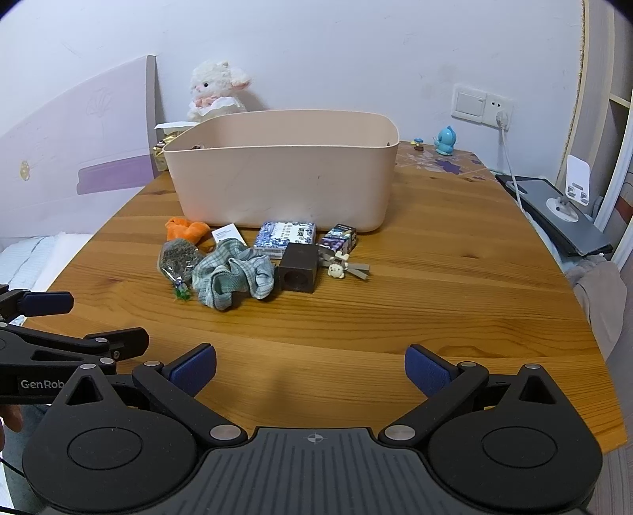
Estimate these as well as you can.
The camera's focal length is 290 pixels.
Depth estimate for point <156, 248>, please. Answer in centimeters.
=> Around 35.9 centimeters.
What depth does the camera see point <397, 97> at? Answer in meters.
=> I'd say 0.609 meters.
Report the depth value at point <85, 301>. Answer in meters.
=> Looks like 0.290 meters.
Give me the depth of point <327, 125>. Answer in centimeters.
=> That's 44.2 centimeters.
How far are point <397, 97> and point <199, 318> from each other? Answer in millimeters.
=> Roughly 668 millimeters.
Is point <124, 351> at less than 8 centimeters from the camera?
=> No
